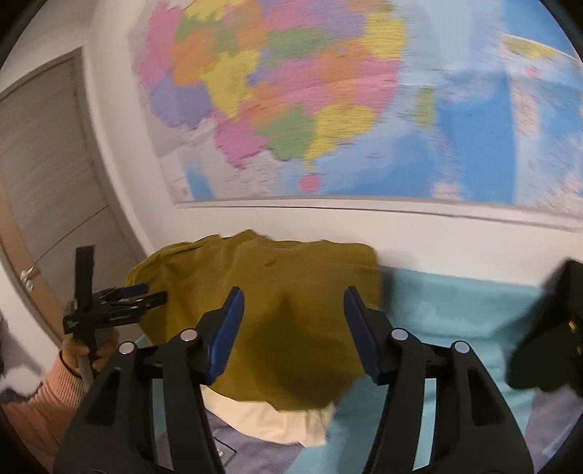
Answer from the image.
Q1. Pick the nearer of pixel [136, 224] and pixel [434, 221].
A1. That would be pixel [434, 221].

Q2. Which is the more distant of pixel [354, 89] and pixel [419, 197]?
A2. Pixel [419, 197] is the more distant one.

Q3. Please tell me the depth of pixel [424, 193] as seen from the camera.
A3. Approximately 23.4 centimeters.

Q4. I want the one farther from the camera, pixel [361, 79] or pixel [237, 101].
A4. Pixel [237, 101] is further.

